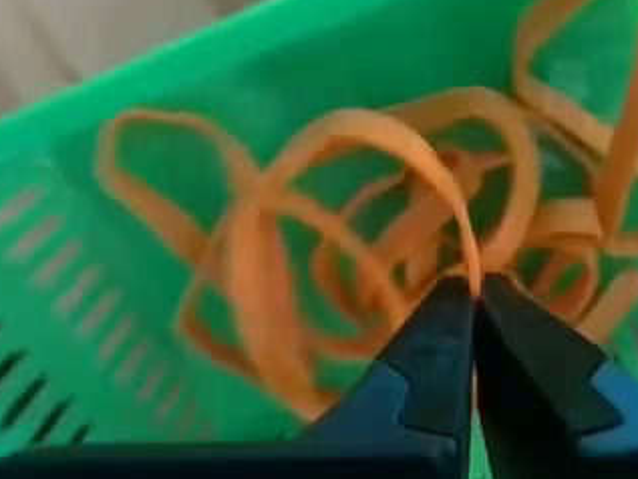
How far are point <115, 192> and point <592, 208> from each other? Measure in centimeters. 9.5 cm
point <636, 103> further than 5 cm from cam yep
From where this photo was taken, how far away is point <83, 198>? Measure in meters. 0.146 m
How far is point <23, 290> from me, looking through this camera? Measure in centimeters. 13.6 cm
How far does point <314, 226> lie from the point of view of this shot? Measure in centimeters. 12.9 cm
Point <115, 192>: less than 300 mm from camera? yep
